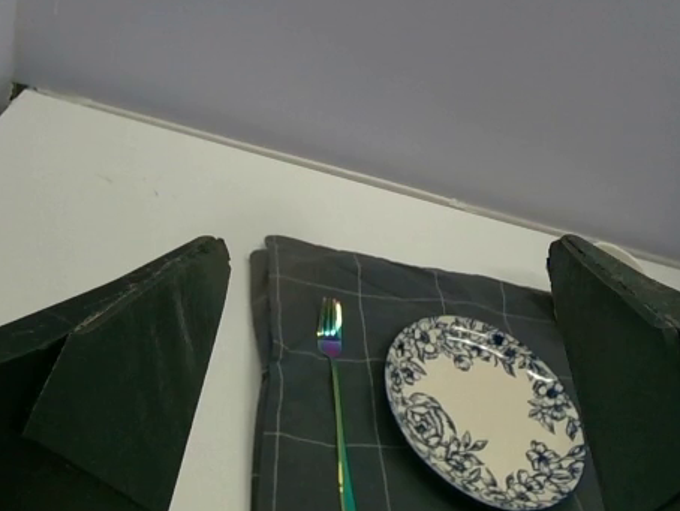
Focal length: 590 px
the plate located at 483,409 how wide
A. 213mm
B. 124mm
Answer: A
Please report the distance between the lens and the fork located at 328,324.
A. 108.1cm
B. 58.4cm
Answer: B
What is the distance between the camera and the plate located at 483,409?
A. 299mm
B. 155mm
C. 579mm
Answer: C
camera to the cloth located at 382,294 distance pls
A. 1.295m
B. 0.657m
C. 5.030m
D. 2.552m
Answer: B
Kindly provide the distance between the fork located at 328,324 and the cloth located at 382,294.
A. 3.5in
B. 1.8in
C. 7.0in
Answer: A
